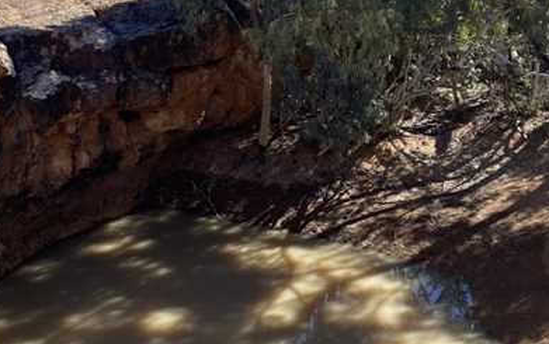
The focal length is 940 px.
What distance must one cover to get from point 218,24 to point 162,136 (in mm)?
2436

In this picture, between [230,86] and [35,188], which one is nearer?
[35,188]

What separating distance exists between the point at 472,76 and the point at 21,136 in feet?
28.3

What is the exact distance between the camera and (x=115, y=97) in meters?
16.4

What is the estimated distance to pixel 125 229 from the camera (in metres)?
17.2

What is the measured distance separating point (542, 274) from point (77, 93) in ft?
25.8

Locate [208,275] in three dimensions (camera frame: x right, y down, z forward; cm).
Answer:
(-110, 171, 1557)

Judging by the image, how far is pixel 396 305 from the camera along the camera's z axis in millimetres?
14742

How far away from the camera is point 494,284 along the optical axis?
591 inches

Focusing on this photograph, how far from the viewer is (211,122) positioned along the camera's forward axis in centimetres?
1907

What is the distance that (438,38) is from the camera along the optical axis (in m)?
15.1

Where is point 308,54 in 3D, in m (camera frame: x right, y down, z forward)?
(0.64, -2.28, 18.23)

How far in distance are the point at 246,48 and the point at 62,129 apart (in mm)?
4581

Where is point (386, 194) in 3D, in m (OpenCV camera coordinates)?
(2.03, 0.40, 17.67)

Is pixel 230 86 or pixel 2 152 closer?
pixel 2 152

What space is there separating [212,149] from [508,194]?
5642mm

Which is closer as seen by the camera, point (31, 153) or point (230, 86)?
point (31, 153)

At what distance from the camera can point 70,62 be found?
15798mm

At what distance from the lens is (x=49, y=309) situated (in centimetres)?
1419

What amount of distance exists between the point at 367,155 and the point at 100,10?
5.83m

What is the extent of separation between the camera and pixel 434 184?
17.7 metres
